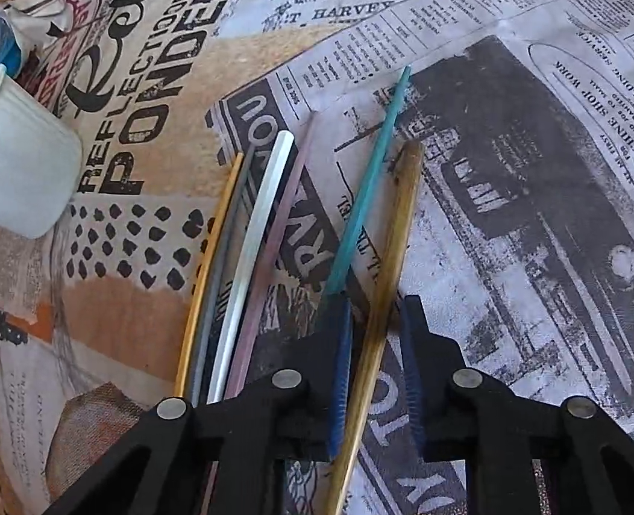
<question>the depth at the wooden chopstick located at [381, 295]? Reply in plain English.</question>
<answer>The wooden chopstick located at [381, 295] sits about 5.1 inches away.</answer>
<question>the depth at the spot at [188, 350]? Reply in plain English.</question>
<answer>The spot at [188, 350] sits about 5.8 inches away.</answer>
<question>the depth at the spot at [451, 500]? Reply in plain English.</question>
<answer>The spot at [451, 500] sits about 4.1 inches away.</answer>
